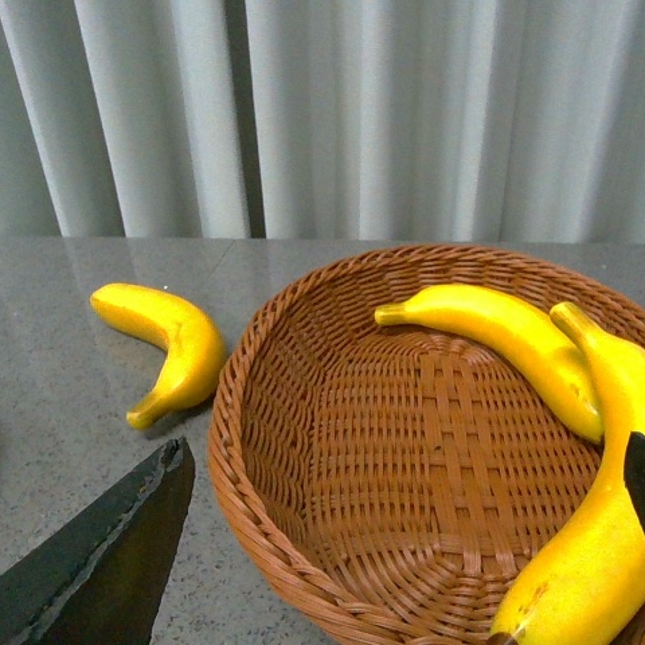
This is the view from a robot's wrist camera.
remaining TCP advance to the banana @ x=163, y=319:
10.5in
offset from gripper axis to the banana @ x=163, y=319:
left 5.7in / down 4.7in
